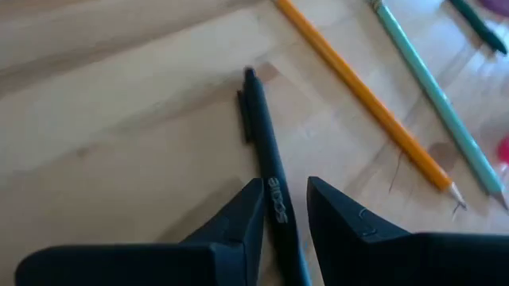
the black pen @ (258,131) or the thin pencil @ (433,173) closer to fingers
black pen
